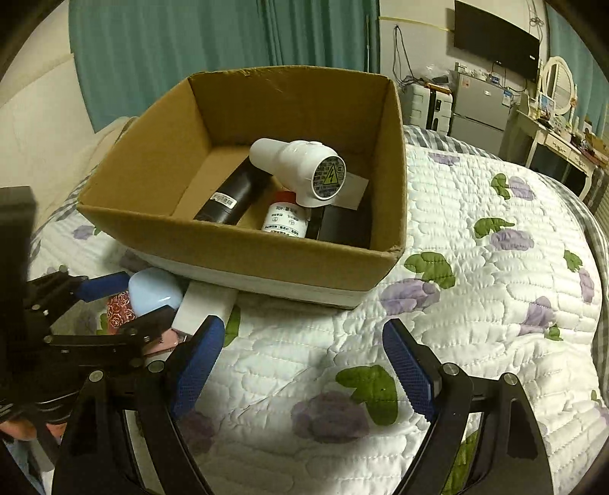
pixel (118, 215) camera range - 99 mm.
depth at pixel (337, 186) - 169 mm.
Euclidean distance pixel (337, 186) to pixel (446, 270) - 111 mm.
